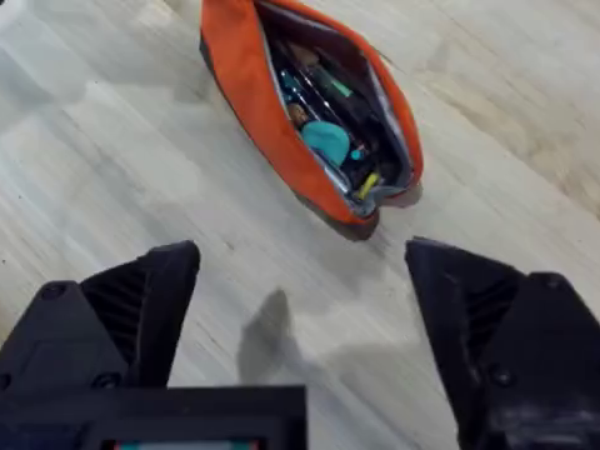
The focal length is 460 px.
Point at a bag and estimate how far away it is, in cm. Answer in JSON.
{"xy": [303, 76], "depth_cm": 36.4}
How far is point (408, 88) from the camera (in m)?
0.391
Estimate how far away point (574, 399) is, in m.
0.096
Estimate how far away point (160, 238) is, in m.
0.384
